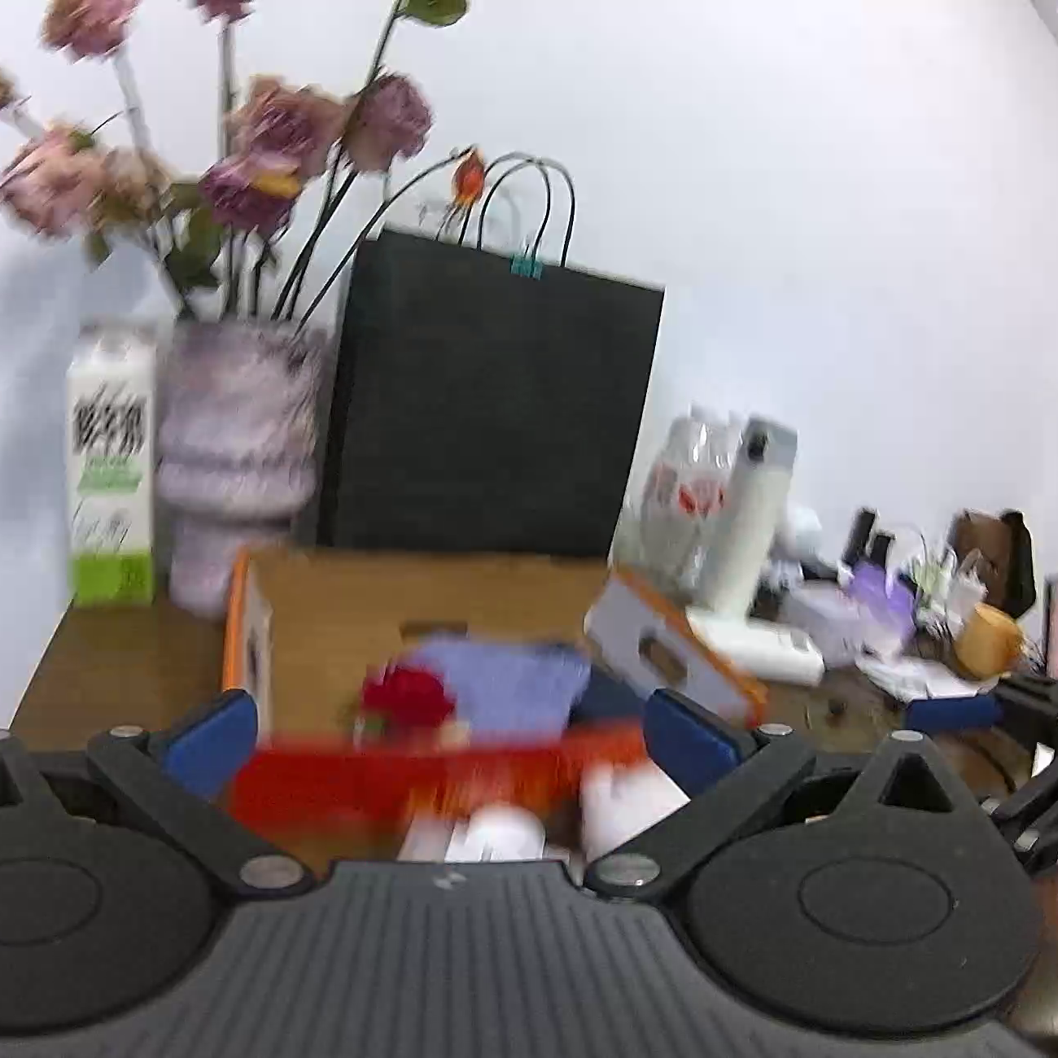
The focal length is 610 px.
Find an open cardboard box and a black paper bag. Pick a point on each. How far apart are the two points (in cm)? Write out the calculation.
Open cardboard box: pixel (328, 619), depth ≈ 49.5 cm
Black paper bag: pixel (491, 416), depth ≈ 49.3 cm
Offset across the image ≈ 21.5 cm
Depth offset = 49.5 − 49.3 = 0.2 cm
Total distance = √(offset across the image² + depth offset²) = √(21.5² + 0.2²) = 21.5 cm
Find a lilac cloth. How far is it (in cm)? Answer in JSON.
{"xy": [507, 680], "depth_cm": 42.2}
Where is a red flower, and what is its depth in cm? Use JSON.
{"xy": [405, 697], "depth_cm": 35.1}
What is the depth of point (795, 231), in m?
0.608
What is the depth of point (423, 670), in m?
0.369
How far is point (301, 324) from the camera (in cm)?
42.0
